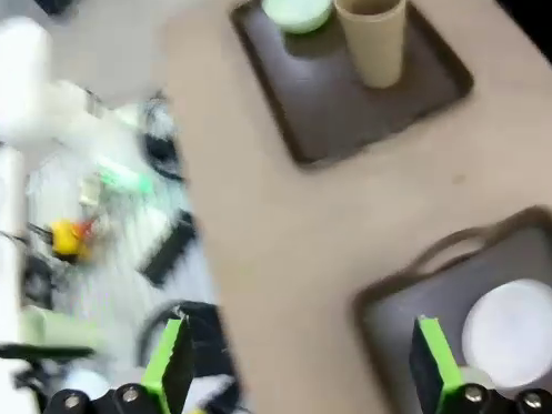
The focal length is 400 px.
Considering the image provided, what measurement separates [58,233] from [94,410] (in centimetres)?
76.8

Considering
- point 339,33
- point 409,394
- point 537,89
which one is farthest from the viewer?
point 339,33

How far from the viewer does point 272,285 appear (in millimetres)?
520

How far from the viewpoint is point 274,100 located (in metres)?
0.60

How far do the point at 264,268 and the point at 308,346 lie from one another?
0.12 meters

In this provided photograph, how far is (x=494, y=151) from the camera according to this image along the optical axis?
485mm

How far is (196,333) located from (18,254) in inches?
19.85

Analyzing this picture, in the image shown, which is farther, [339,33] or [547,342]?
[339,33]

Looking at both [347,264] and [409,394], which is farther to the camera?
[347,264]

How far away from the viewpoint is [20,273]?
0.80 m

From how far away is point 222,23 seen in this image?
71.5 centimetres

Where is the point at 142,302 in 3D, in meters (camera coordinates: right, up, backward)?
(-0.255, -0.180, -0.726)

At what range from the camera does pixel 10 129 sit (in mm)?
511

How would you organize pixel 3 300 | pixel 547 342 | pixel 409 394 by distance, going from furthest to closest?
1. pixel 3 300
2. pixel 409 394
3. pixel 547 342

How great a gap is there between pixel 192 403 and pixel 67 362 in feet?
0.88

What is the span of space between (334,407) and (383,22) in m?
0.46

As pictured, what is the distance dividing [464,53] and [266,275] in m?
0.45

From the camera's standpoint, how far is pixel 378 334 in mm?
458

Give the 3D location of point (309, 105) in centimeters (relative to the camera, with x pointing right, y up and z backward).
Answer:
(4.9, 15.1, -58.7)

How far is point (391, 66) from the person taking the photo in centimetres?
51.3

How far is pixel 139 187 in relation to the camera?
0.81 meters

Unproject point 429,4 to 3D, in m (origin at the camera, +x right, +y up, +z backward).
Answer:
(0.256, 0.346, -0.591)

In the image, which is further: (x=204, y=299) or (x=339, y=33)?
(x=204, y=299)
